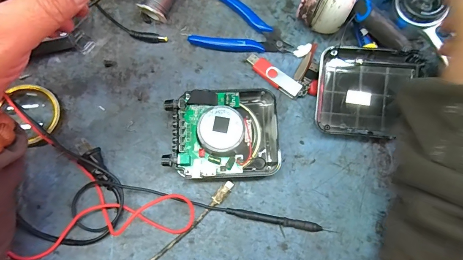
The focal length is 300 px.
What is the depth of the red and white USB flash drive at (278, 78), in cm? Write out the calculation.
Opposite edges: (248, 57), (299, 94)
Actual size ≈ 7.5 cm
Apparent size = √((299 − 248)² + (94 − 57)²) = 63 px
Distance = focal length × actual size / apparent size = 300 × 7.5 / 63 = 35.7 cm
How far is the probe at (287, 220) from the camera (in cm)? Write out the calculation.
Opposite edges: (226, 209), (337, 232)
Actual size ≈ 11.9 cm
Apparent size = √((337 − 226)² + (232 − 209)²) = 113 px
Distance = focal length × actual size / apparent size = 300 × 11.9 / 113 = 31.6 cm
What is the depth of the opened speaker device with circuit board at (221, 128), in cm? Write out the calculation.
Opposite edges: (161, 156), (281, 156)
Actual size ≈ 12.9 cm
Apparent size = 281 − 161 = 120 px
Distance = focal length × actual size / apparent size = 300 × 12.9 / 120 = 32.2 cm
